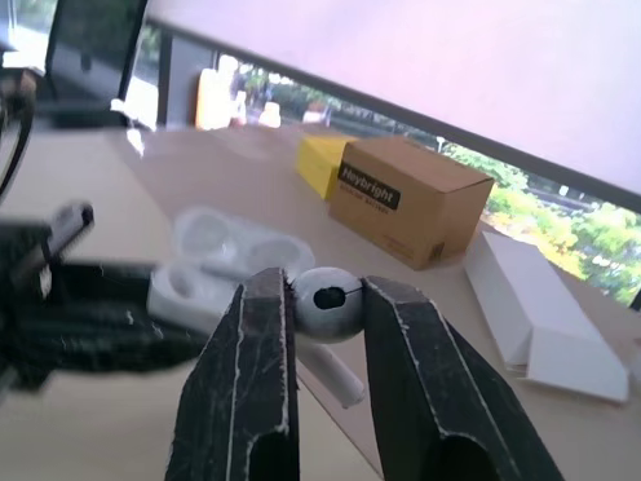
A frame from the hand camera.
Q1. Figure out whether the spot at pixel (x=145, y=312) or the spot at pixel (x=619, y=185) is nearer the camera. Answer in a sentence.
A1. Out of the spot at pixel (x=619, y=185) and the spot at pixel (x=145, y=312), closest to the camera is the spot at pixel (x=145, y=312).

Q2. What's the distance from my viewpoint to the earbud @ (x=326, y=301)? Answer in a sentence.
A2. The range from the camera to the earbud @ (x=326, y=301) is 9.8 cm.

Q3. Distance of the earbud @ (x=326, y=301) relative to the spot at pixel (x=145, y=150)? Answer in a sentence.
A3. The straight-line distance between the spot at pixel (x=145, y=150) and the earbud @ (x=326, y=301) is 59.9 cm.

